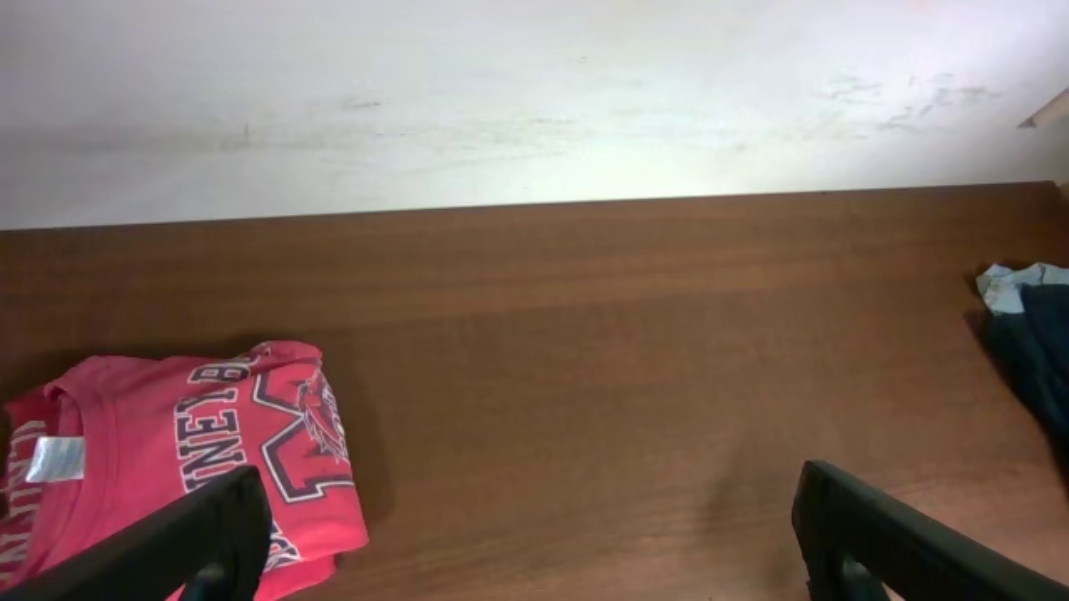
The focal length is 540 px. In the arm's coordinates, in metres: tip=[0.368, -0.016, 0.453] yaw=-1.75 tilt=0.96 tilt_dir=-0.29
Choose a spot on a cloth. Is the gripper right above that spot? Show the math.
Cloth: at (179, 418)
Going straight down, the gripper lands at: (456, 575)
Gap right in the picture ≈ -0.233 m
Gap up in the picture ≈ 0.107 m
Picture right, in the arm's axes = (cos(yaw), sin(yaw)) = (cos(-1.75), sin(-1.75)) = (-0.178, -0.984)
Picture up, in the arm's axes = (-sin(yaw), cos(yaw)) = (0.984, -0.178)
Move = gap right × picture right + gap up × picture up = -0.233 × (-0.178, -0.984) + 0.107 × (0.984, -0.178) = (0.147, 0.210) m
New position = tip + move = (0.368, -0.016) + (0.147, 0.210) = (0.515, 0.194) m
Distance to move = √(0.147² + 0.210²) = 0.256 m
Lined up (within 0.02 m)? 0.256 ≥ 0.02, so no
